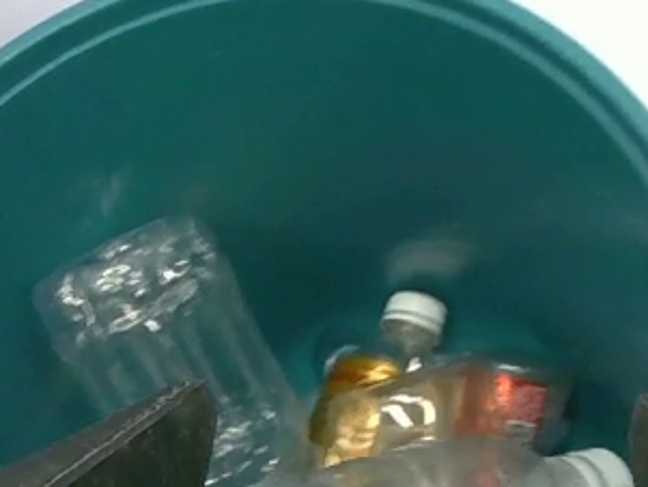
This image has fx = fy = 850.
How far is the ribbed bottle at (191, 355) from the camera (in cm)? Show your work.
Real size ≈ 6.1 cm
Edge pixels: (95, 407), (255, 322)
Size in pixels = √((255 - 95)² + (407 - 322)²) = 181 px
Distance from the camera = focal length × real size / size in pixels = 850 × 6.1 / 181 = 28.6 cm
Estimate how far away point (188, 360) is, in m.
0.285
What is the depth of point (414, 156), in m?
0.312
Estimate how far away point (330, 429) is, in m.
0.382
